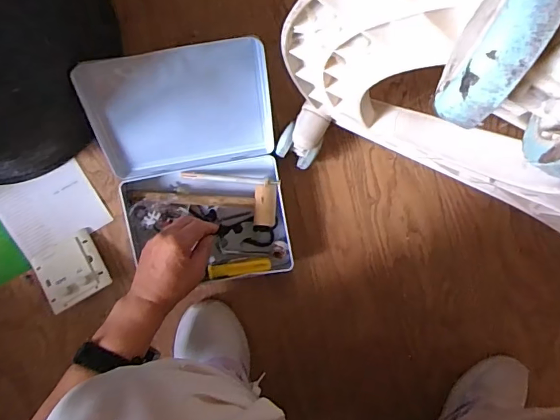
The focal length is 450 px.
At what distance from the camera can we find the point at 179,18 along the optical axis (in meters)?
0.567

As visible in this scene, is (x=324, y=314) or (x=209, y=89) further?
(x=324, y=314)

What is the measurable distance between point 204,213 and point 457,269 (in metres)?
0.368

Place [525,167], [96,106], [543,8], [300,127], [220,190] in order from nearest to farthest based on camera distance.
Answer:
[543,8]
[525,167]
[96,106]
[300,127]
[220,190]

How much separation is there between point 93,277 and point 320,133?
0.334m

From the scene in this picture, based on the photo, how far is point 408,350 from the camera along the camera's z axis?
64.7 cm

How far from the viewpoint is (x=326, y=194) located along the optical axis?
0.618 metres

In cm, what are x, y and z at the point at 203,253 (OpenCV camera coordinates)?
(-9.0, 5.2, 53.5)

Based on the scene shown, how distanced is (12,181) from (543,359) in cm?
78.6

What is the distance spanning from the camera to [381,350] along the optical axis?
64.7 cm

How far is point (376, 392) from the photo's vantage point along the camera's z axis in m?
0.644

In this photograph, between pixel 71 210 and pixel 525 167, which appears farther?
pixel 71 210

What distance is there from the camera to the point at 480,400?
2.091 feet

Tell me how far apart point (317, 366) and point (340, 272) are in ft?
0.456

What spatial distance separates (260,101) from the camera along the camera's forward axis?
525 millimetres

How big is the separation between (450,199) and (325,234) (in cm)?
18.4

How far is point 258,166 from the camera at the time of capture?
1.931 feet

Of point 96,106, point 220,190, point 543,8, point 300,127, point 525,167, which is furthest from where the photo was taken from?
point 220,190

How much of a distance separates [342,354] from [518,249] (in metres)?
0.293

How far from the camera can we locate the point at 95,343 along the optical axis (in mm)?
453

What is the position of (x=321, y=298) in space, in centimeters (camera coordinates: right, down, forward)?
(5.8, 12.5, 63.7)

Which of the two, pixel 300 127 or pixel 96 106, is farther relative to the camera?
pixel 300 127

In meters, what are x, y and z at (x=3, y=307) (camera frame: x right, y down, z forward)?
(-0.365, 0.128, 0.593)
